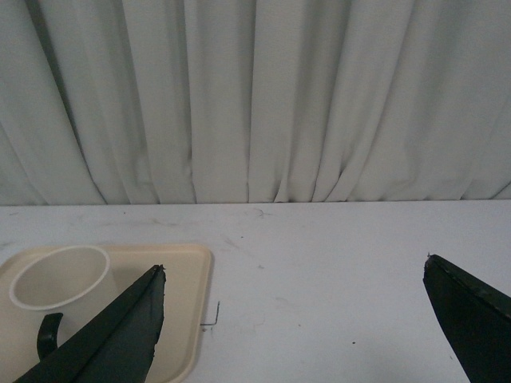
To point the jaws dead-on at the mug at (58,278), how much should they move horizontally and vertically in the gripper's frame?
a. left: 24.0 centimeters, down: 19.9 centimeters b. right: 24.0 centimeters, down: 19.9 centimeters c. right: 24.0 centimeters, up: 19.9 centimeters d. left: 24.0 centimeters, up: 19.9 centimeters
a

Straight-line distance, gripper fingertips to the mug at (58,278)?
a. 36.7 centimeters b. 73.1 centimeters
a

